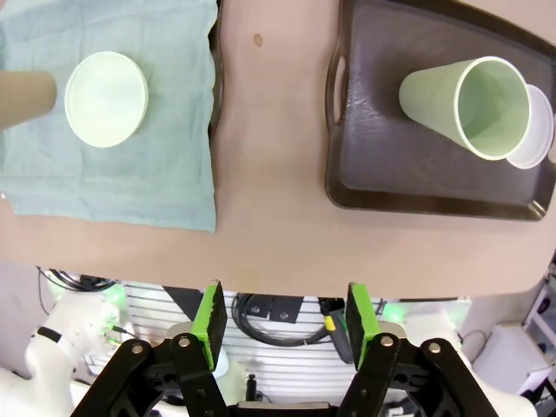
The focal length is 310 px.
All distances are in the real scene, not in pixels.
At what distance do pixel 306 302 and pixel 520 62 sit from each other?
60.0cm

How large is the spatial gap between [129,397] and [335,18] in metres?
0.40

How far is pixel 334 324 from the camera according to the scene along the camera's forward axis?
629 mm

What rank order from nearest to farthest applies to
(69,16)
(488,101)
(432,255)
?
(488,101) < (69,16) < (432,255)

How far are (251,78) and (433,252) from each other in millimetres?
362

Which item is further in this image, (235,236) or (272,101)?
(235,236)

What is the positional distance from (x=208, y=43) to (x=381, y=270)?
1.289 ft

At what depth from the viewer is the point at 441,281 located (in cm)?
46.9

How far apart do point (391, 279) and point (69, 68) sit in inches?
22.40

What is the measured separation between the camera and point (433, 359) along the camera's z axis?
0.301ft

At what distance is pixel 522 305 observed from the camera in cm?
164.2

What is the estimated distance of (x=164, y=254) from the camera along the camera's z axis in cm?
45.0

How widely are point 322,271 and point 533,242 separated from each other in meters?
0.40

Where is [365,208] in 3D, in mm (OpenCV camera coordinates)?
(109, -7, 391)

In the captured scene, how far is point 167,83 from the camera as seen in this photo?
0.35 metres

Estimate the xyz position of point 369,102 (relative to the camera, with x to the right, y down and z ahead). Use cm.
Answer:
(11.1, -13.7, 36.1)

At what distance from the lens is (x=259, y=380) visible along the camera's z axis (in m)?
0.77

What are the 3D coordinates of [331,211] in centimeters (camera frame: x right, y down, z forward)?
(7.1, -0.4, 42.2)

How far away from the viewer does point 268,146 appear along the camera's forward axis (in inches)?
15.30

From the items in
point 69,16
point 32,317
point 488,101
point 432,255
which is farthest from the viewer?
point 32,317

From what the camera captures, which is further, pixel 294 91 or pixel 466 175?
pixel 466 175

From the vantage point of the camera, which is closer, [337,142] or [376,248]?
[337,142]

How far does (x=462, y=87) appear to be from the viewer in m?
0.30
